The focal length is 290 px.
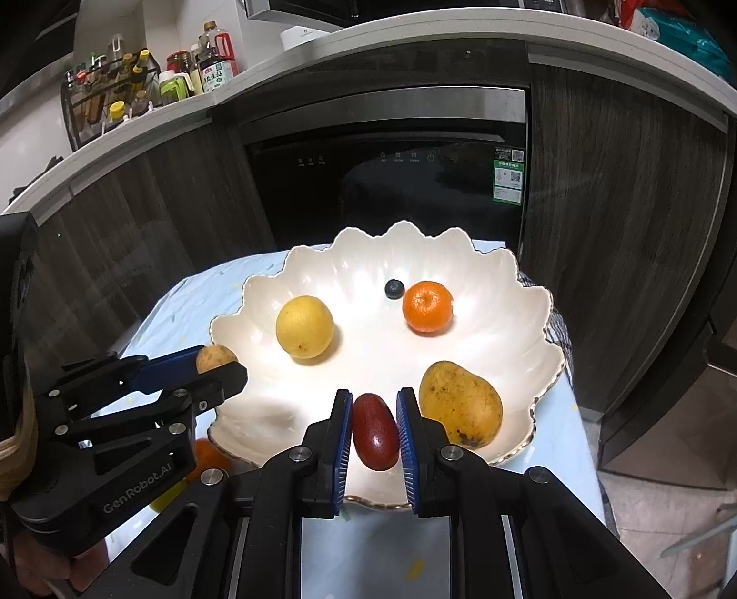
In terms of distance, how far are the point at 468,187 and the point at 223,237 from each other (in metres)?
0.57

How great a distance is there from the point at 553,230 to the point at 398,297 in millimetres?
272

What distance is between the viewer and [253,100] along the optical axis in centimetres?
48.0

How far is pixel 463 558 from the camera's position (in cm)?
3.8

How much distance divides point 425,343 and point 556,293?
318 mm

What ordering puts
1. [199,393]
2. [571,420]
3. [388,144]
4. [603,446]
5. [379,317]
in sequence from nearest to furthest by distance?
[199,393] → [571,420] → [379,317] → [388,144] → [603,446]

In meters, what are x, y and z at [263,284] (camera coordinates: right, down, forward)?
(-0.110, -0.016, 0.294)

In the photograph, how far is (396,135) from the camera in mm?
413

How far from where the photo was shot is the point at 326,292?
1.053 feet

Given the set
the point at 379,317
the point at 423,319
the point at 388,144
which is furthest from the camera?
the point at 388,144

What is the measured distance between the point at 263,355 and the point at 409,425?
212mm

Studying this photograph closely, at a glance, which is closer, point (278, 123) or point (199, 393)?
point (199, 393)

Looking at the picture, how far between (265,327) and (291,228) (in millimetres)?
460

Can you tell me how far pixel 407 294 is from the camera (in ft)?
0.88

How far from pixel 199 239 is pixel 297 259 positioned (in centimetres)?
43.8

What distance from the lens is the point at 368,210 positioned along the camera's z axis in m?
0.54

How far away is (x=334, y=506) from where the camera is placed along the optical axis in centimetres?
6.0

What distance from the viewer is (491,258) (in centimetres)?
25.9

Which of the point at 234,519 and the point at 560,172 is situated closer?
the point at 234,519

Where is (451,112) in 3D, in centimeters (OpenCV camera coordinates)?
(11.4, -26.6, 34.2)

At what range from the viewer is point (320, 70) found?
0.38 m

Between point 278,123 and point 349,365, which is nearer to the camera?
point 349,365

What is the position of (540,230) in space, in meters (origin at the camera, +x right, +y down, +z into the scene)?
(0.260, -0.109, 0.385)
